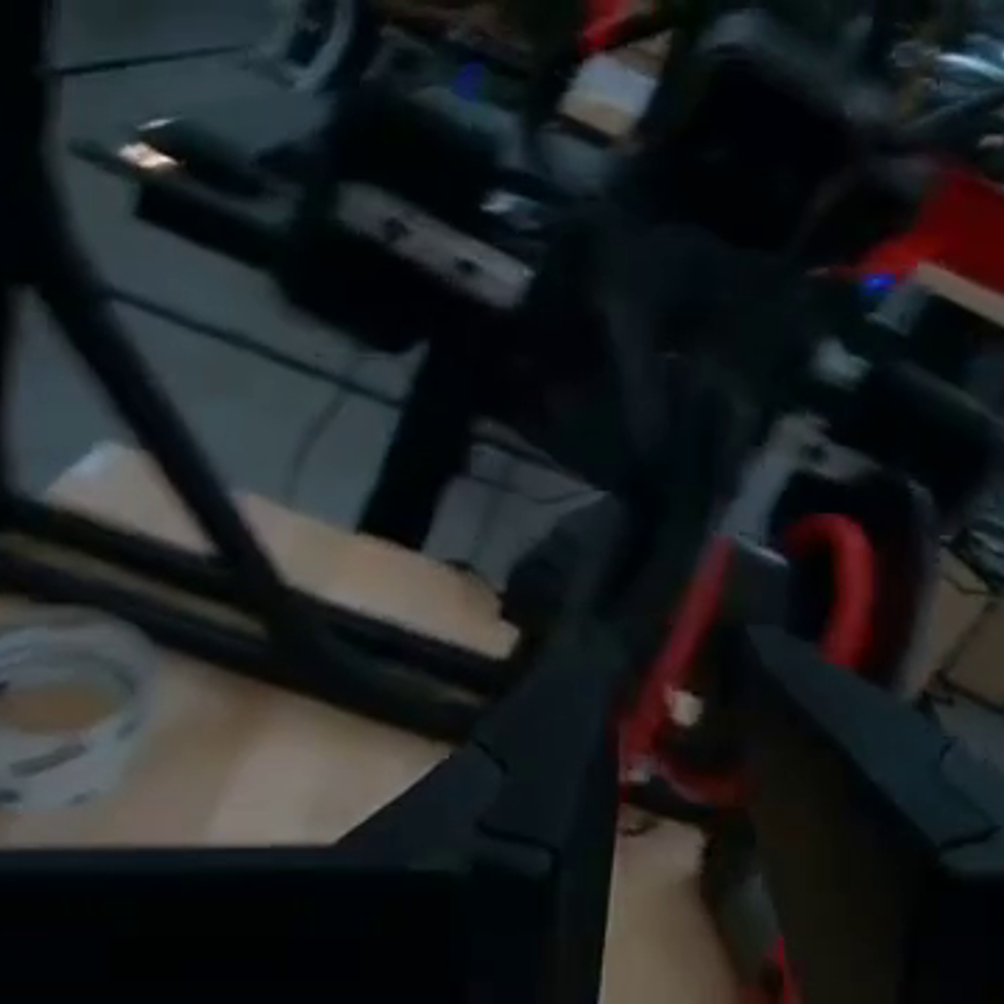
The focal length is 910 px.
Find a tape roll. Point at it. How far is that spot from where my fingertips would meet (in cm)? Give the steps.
Where the fingertips would meet: pixel (679, 660), depth ≈ 10.9 cm
Tape roll: pixel (54, 679), depth ≈ 48.0 cm
Ahead = object depth − fingertip depth = 48.0 − 10.9 = 37.1 cm
Right of the fingertips ≈ -29.7 cm
Down from the fingertips ≈ 7.4 cm
Straight-line distance = √(ahead² + right² + down²) = √(37.1² + (-29.7)² + 7.4²) = 48.1 cm
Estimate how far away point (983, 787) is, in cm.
6.6
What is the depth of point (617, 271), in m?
0.205
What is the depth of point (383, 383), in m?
2.643
